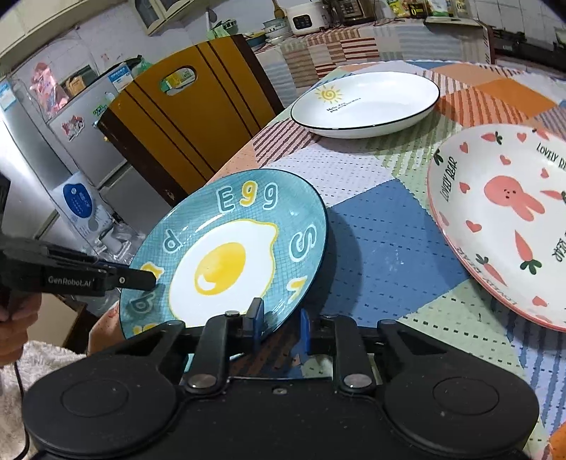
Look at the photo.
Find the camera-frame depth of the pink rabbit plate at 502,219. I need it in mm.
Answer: 140 mm
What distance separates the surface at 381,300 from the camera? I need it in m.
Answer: 0.159 m
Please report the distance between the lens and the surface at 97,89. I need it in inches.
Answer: 31.3 in
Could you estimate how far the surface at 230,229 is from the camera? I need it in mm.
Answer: 253 mm
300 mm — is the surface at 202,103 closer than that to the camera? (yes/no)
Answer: No
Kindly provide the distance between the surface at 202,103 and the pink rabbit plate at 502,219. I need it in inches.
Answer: 23.0 in
